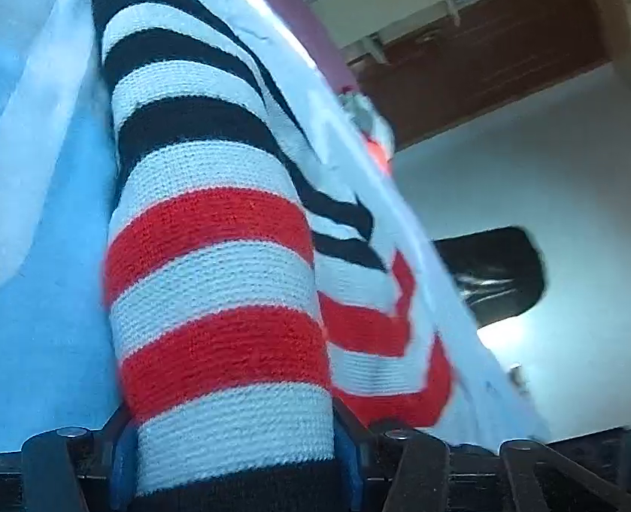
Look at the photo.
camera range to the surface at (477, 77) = 365.1cm
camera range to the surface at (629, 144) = 318.2cm
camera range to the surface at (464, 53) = 349.4cm
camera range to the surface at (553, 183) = 336.7cm
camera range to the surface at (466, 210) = 362.0cm
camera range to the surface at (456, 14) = 304.1cm
